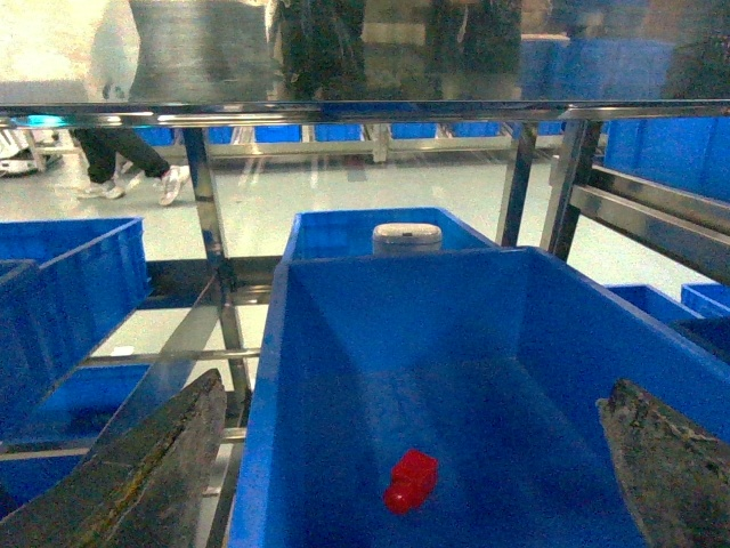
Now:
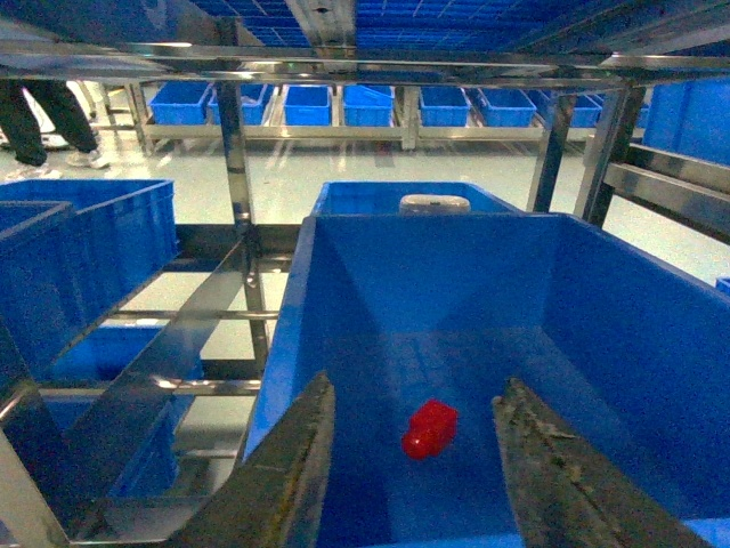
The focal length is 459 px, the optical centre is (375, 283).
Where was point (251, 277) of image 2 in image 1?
[227, 311]
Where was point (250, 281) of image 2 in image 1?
[226, 315]
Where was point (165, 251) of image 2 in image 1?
[137, 291]
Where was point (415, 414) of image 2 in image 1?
[396, 466]
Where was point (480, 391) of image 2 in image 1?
[460, 432]
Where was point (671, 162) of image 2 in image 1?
[631, 186]
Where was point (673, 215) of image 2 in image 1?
[635, 238]
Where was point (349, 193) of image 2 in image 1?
[322, 223]
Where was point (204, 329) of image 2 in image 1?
[182, 372]
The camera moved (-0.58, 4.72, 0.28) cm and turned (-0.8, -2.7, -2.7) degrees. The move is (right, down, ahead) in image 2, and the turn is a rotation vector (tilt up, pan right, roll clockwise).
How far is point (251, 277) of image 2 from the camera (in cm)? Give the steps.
In image 1: (227, 311)
Lens distortion: small
Corrected for the turn = (227, 311) rotated by (0.8, 2.7, 2.7) degrees = (250, 298)
Disparity in y = 298 − 277 = 21 px
Pixels from centre = 298 − 283 = 15 px
Depth = (focal length × move down − pixels from centre × move ahead) ÷ disparity = (459 × 4.72 − 15 × 0.28) ÷ 21 = (2166.48 − 4.2) ÷ 21 = 2162.28 ÷ 21 = 103.0 cm
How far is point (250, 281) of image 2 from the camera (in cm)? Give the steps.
In image 1: (226, 315)
Lens distortion: small
Corrected for the turn = (226, 315) rotated by (0.8, 2.7, 2.7) degrees = (248, 302)
Disparity in y = 302 − 281 = 21 px
Pixels from centre = 302 − 283 = 19 px
Depth = (focal length × move down − pixels from centre × move ahead) ÷ disparity = (459 × 4.72 − 19 × 0.28) ÷ 21 = (2166.48 − 5.32) ÷ 21 = 2161.16 ÷ 21 = 102.9 cm
